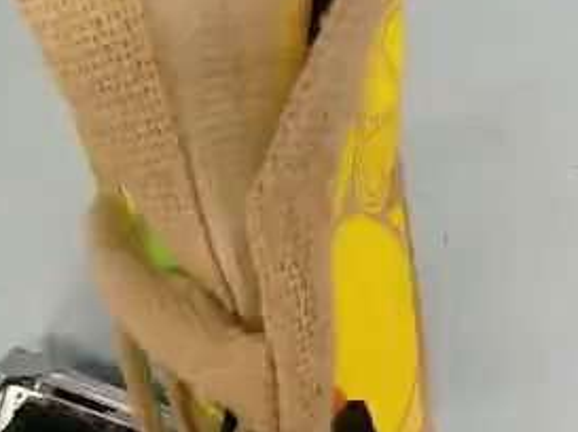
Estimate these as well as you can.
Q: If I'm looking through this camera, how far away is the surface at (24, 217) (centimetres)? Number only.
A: 64.1
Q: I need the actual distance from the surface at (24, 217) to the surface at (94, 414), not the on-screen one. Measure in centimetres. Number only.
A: 25.7
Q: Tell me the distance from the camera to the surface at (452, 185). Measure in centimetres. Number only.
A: 61.8
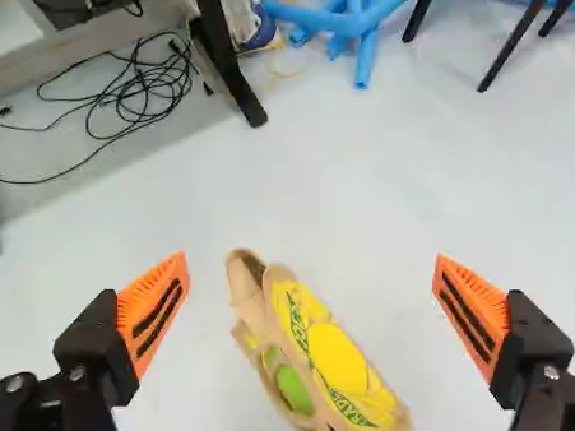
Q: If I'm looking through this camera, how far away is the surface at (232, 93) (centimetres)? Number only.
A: 104.7
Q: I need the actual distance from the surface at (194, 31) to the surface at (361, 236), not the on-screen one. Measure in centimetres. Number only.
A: 101.5
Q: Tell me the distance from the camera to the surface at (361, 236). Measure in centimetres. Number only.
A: 88.6
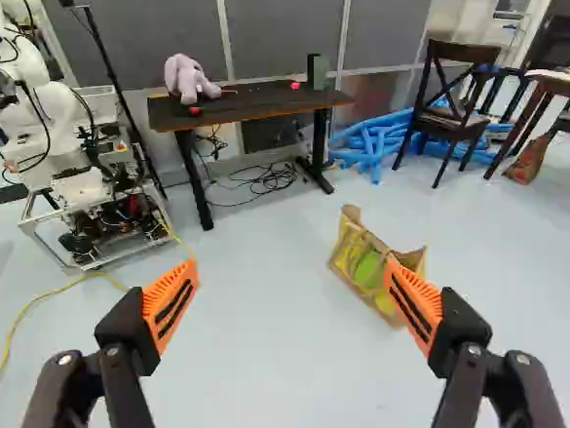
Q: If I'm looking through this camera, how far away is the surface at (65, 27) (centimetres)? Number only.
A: 110.6
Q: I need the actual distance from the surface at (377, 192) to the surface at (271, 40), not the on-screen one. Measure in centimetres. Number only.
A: 126.9
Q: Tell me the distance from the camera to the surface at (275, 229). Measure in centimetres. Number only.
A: 145.0
